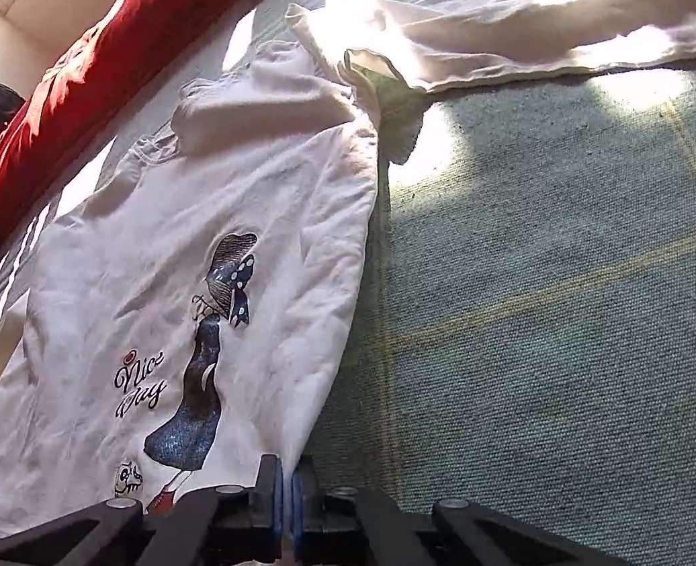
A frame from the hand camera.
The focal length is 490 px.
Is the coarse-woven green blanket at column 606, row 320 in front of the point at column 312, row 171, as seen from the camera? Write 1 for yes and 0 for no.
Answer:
1
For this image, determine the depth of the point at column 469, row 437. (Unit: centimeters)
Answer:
18
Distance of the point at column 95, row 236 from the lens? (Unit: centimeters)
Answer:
51
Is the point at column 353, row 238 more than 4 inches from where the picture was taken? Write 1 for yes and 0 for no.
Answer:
1
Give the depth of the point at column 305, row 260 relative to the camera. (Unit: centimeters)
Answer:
25
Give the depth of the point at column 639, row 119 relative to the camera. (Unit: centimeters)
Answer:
20
